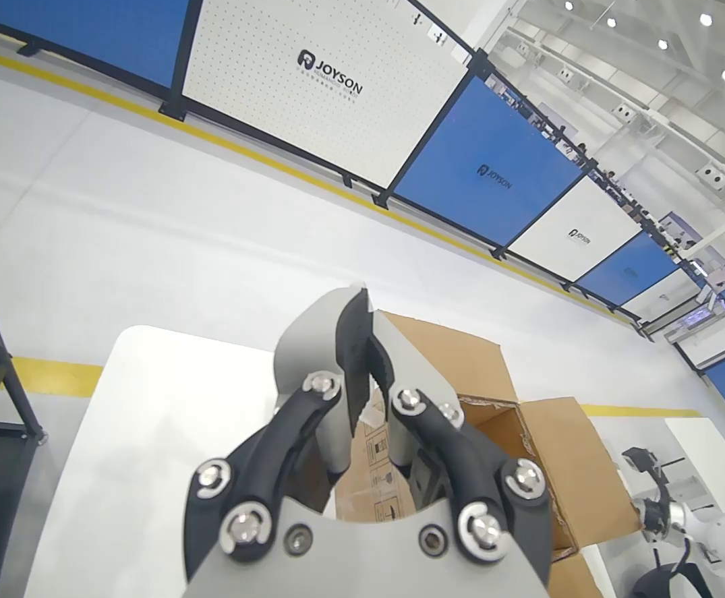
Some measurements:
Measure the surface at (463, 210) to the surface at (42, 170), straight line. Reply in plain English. Somewhere around 2.64 metres.
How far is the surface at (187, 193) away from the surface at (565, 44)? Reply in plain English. The distance is about 6.03 metres.
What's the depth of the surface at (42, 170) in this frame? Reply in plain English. Maybe 1.26 metres.
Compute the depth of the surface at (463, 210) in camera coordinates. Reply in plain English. About 2.74 metres from the camera.
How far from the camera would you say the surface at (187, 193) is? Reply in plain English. The surface at (187, 193) sits about 1.59 metres away.
